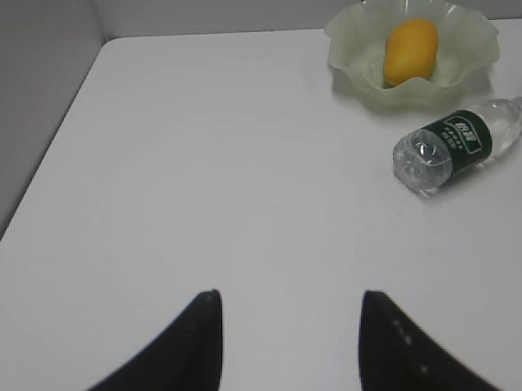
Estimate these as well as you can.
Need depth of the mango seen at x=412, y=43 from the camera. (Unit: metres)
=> Estimated at 0.538 metres.
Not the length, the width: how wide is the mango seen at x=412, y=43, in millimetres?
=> Roughly 59 millimetres.
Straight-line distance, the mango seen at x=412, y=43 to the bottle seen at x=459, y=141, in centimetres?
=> I'd say 17.8 centimetres.
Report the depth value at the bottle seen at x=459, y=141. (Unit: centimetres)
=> It's about 42.0 centimetres away.
